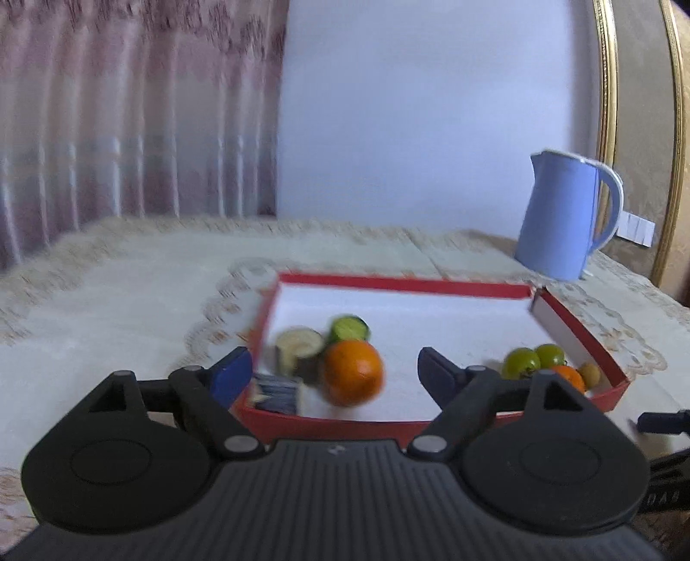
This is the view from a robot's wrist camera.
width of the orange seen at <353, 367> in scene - 3.9 cm.
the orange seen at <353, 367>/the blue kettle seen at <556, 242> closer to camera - The orange.
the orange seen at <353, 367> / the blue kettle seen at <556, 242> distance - 48.8 cm.
